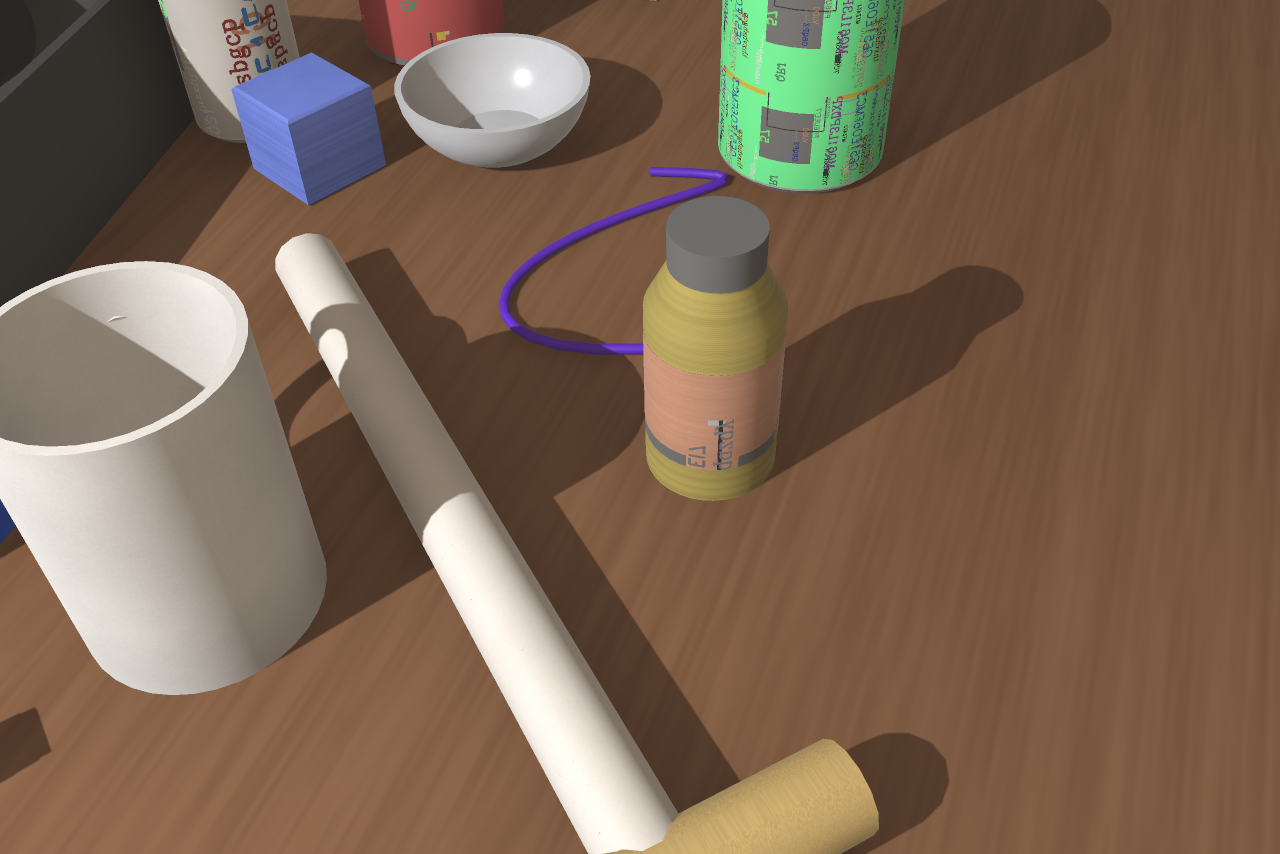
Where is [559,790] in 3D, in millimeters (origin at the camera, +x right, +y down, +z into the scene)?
(-21, 94, 316)

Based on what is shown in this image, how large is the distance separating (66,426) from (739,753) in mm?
215

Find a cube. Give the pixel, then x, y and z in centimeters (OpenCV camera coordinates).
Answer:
[310, 127], at (-13.7, -12.5, 51.0)

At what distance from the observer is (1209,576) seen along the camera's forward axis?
1.250ft

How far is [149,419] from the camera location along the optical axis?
373 millimetres

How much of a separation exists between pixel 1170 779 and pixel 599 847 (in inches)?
6.21

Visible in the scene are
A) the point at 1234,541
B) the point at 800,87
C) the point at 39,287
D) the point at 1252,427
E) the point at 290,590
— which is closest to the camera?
the point at 39,287

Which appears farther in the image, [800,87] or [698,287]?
[800,87]

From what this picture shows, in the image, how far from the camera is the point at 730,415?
37.9 centimetres

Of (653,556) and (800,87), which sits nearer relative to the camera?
(653,556)

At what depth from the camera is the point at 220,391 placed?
30.2cm

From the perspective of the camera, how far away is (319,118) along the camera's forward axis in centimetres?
51.1

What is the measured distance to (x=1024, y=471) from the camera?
0.413 m

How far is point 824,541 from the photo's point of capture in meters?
0.394

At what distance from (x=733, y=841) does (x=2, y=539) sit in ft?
0.857

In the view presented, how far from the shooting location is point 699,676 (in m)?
0.359

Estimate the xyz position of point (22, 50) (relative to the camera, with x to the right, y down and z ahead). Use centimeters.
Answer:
(-26.6, -16.2, 52.7)

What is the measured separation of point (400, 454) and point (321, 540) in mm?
39
